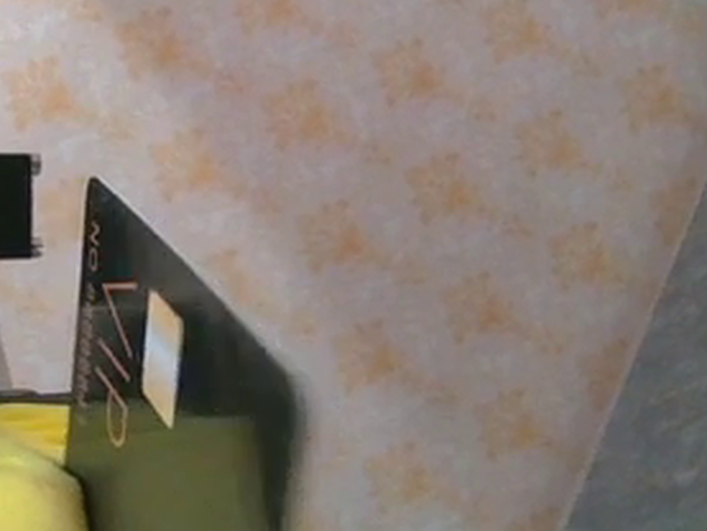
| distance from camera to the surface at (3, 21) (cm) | 73 |
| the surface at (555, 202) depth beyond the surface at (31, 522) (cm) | 70 |
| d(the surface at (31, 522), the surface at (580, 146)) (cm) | 75 |
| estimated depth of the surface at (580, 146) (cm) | 82 |
